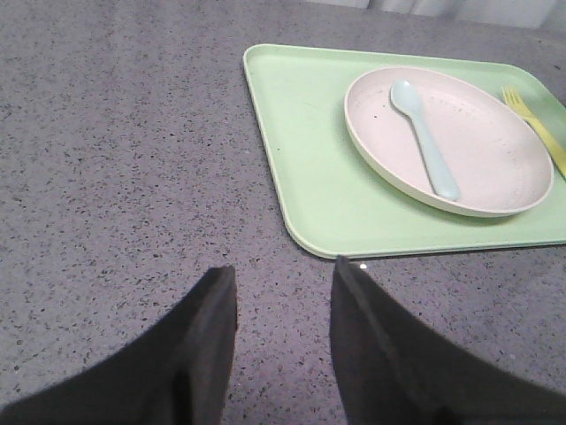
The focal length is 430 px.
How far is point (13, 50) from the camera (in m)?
0.388
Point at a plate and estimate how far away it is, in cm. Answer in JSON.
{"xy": [500, 164], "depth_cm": 41.8}
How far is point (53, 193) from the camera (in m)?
0.298
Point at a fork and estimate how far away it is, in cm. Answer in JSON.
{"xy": [511, 96], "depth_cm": 52.3}
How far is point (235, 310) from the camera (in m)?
0.120
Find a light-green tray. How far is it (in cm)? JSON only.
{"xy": [340, 208], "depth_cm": 34.4}
